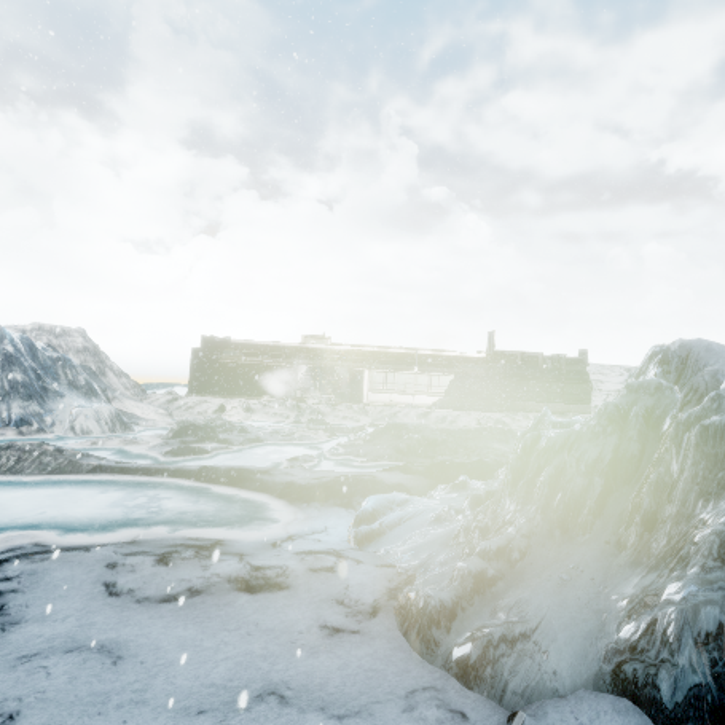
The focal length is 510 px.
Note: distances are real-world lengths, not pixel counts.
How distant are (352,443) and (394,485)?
9.74 metres

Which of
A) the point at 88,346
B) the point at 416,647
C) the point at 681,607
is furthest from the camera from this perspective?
the point at 88,346

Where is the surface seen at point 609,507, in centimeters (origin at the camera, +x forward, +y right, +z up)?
(778, 396, -234)

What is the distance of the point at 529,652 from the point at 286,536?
7.66 m

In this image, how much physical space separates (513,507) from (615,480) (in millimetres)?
1815

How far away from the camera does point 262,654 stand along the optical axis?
759 centimetres

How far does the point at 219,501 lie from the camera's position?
16628 millimetres

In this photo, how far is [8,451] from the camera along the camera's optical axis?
62.5 ft

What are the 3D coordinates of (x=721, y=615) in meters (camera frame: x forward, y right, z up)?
(5.00, 3.77, -2.68)

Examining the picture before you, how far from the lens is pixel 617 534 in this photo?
7329mm

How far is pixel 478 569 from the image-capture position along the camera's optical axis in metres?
7.84

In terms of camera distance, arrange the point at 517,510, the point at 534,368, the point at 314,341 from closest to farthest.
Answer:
the point at 517,510, the point at 534,368, the point at 314,341

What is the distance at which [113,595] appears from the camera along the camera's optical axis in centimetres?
922

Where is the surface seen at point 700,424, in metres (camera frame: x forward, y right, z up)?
(6.60, 4.66, -0.87)

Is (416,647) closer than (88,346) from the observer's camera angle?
Yes

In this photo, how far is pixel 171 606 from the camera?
8893 mm

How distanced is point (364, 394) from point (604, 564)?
34.4m

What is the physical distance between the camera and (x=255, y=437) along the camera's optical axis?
89.2 ft

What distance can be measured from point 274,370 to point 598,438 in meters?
34.9

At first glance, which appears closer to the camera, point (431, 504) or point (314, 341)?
point (431, 504)

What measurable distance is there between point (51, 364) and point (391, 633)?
3065cm

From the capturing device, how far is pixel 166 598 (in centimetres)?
910

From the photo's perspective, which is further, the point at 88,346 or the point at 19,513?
the point at 88,346
